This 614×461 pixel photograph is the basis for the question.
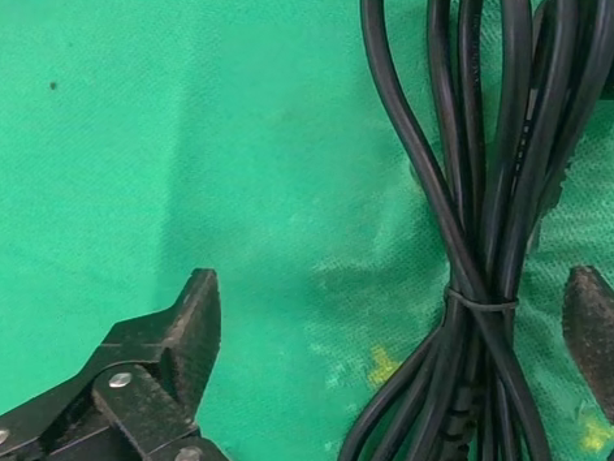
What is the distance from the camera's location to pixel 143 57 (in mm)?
222

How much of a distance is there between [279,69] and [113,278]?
0.111m

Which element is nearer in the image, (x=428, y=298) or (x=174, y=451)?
(x=174, y=451)

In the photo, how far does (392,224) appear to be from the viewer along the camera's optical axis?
0.643 feet

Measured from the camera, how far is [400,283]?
0.198m

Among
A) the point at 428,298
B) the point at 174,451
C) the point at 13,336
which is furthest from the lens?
the point at 13,336

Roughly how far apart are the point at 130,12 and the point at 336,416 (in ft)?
0.561

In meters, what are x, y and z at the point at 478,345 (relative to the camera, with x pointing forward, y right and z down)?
(0.168, 0.053, 0.035)

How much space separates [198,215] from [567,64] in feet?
0.465

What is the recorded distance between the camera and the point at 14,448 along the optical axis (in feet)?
0.317

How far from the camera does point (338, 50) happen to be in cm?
19.4

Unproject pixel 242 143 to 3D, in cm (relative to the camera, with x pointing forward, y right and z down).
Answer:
(21.3, -2.3, -3.1)

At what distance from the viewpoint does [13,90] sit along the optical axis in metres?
0.246

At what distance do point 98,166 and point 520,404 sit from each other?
183mm

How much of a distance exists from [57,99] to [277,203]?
0.337 ft

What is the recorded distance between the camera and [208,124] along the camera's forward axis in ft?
0.710

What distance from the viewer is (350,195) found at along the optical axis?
200 millimetres

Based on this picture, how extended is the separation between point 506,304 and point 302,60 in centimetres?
10.7

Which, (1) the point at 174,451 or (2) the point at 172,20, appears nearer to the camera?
(1) the point at 174,451

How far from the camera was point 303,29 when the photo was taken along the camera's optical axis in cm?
19.8

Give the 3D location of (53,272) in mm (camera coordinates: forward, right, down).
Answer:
(253, -108, 19)

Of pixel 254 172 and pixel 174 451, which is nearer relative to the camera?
pixel 174 451

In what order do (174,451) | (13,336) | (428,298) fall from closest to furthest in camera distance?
1. (174,451)
2. (428,298)
3. (13,336)
